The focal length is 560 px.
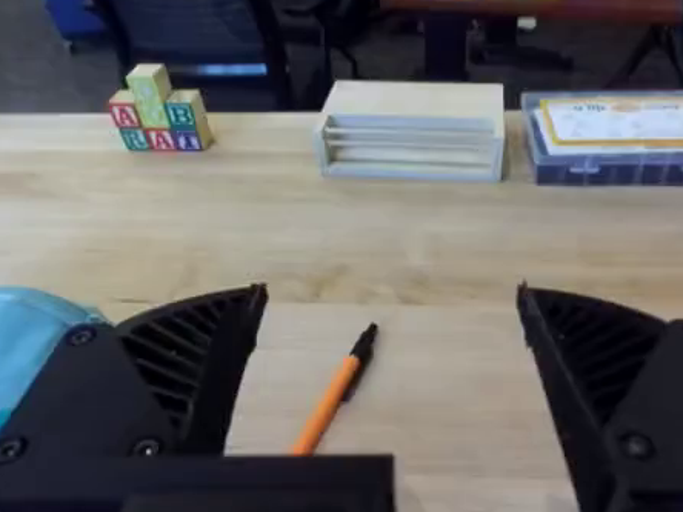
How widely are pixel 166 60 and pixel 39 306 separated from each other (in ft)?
4.358

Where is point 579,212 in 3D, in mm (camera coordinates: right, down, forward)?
(217, -39, 499)

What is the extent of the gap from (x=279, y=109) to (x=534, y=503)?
53.66 inches

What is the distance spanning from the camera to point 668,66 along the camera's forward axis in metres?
2.344

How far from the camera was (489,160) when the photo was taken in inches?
21.55

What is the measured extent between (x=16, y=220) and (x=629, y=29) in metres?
3.003

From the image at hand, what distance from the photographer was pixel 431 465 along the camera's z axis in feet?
1.116

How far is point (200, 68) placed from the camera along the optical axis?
1524mm

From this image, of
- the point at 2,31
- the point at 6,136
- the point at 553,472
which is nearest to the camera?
the point at 553,472

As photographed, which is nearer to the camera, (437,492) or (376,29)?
(437,492)

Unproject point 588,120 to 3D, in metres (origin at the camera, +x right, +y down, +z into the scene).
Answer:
(0.248, -0.136, 0.545)

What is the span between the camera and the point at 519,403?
0.364 meters

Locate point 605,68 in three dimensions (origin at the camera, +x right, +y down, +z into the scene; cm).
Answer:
(118.2, -84.3, 242.3)

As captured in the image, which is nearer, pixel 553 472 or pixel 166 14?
pixel 553 472

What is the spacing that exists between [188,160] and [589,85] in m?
2.191

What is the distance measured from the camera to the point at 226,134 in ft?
2.171

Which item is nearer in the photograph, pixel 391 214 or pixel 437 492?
pixel 437 492

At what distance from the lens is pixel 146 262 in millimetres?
505

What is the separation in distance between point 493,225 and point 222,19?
3.723 ft

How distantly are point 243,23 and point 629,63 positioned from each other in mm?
1677

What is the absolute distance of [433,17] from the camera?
1361 mm

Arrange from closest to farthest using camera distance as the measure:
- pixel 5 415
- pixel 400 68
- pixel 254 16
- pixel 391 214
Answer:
pixel 5 415 < pixel 391 214 < pixel 254 16 < pixel 400 68

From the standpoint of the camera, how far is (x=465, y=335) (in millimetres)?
409
